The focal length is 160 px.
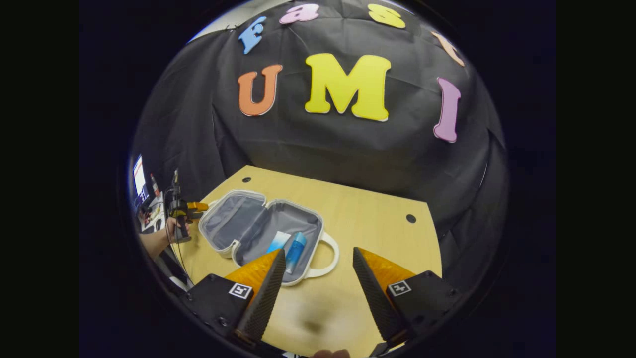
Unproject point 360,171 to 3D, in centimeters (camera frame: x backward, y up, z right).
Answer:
(-74.0, 12.0, 20.9)

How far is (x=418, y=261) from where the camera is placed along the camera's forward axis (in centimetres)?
41.8

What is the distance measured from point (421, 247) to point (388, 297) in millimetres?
546

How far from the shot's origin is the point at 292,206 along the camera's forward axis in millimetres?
503

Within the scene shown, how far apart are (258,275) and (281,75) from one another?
2.609ft

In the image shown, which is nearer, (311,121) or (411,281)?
(411,281)

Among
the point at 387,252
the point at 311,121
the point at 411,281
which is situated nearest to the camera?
the point at 411,281

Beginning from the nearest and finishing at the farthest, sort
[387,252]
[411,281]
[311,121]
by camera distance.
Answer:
[411,281] < [387,252] < [311,121]

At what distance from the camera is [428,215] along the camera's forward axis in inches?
23.66

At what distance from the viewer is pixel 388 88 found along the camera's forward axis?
461 millimetres

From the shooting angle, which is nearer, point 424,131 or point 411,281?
point 411,281

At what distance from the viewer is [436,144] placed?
1.714 feet

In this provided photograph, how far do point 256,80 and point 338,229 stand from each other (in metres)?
0.794

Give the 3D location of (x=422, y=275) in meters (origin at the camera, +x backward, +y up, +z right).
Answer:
(-0.070, -0.056, 0.064)

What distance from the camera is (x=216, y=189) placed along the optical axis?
650 mm

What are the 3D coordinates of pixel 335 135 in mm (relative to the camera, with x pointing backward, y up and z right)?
(-661, 285, 83)

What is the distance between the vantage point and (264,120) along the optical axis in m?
0.666

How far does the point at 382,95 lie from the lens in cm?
49.0

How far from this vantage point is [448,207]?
690 mm

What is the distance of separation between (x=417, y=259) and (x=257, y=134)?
0.896 m

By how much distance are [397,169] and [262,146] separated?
2.153 feet

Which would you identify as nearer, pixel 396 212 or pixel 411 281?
pixel 411 281
